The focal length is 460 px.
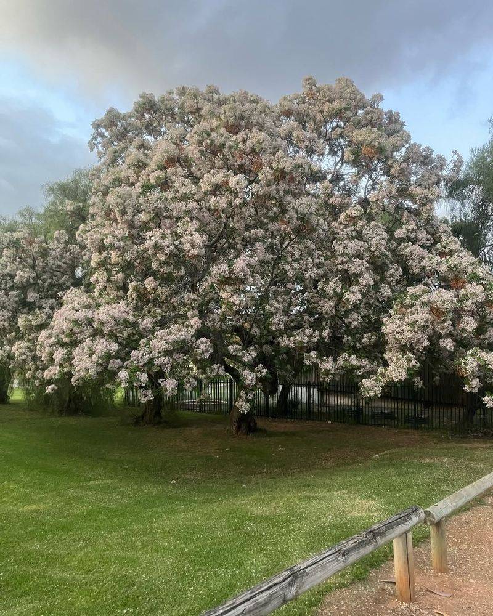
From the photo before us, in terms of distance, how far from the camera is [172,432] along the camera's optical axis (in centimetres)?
1909

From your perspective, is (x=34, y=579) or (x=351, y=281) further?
(x=351, y=281)

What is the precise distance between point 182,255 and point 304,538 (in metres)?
7.46

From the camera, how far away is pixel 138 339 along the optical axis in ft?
35.7

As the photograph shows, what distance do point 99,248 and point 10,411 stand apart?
17055mm

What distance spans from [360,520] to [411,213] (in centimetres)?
1120

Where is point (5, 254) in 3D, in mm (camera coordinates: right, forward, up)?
(-7778, 14875, 1723)

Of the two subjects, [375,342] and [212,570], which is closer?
[212,570]

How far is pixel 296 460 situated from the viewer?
13766mm

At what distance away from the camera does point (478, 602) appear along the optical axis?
4.38 metres

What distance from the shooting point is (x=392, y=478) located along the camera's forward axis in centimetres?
931

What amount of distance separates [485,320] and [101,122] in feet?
50.4

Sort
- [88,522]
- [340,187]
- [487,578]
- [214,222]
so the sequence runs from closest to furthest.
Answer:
[487,578], [88,522], [214,222], [340,187]

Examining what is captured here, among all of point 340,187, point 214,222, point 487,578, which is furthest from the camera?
point 340,187

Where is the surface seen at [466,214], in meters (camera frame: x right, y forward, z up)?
(9.41, 19.66, 4.01)

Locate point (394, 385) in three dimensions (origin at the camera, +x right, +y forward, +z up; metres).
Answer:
(4.88, 15.16, -2.57)

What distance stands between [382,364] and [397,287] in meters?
2.64

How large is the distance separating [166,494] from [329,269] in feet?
24.1

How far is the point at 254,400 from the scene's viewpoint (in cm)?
1293

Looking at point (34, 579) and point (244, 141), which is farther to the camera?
point (244, 141)

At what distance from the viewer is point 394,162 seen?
1515 cm

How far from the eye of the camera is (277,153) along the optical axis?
12172 millimetres

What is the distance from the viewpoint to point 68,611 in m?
4.60
